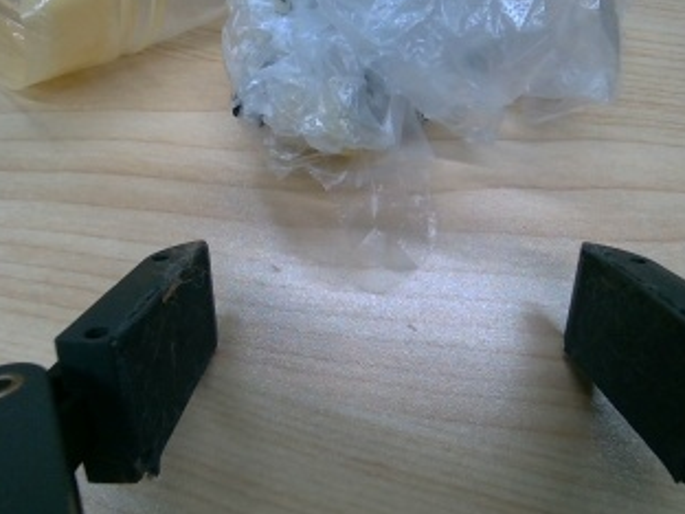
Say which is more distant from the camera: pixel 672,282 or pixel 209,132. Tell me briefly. Pixel 209,132 is further.
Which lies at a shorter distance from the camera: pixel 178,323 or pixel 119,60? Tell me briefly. Pixel 178,323, it seems.
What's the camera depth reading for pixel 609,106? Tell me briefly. It's roughly 13.4 cm from the lens.
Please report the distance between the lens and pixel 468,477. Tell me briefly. Approximately 9.1 cm.
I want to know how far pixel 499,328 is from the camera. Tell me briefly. 10.4 cm.
